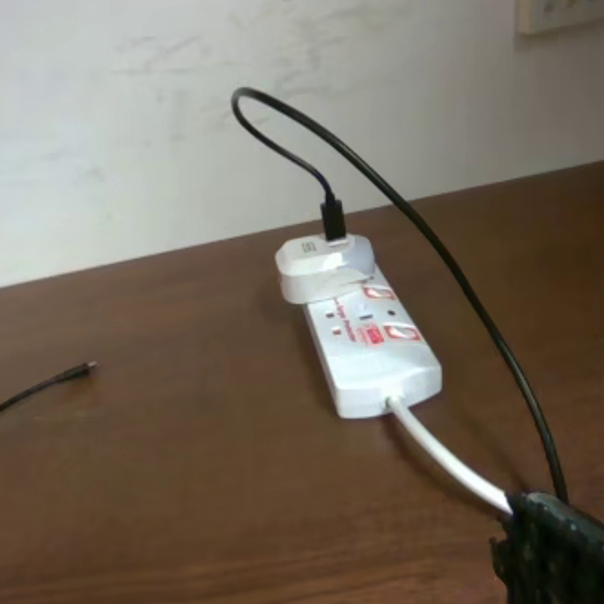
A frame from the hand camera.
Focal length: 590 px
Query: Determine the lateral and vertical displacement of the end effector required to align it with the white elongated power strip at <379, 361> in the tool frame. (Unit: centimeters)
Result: Right 9.5 centimeters, then down 10.7 centimeters
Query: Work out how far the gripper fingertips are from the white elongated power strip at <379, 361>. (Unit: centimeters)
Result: ~27.6 centimeters
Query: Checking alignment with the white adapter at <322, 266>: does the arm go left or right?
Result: Right
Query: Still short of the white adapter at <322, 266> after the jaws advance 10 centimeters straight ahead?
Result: Yes
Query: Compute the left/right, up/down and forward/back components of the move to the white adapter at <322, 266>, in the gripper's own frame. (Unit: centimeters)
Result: Right 7.1 centimeters, then down 7.8 centimeters, then forward 31.9 centimeters
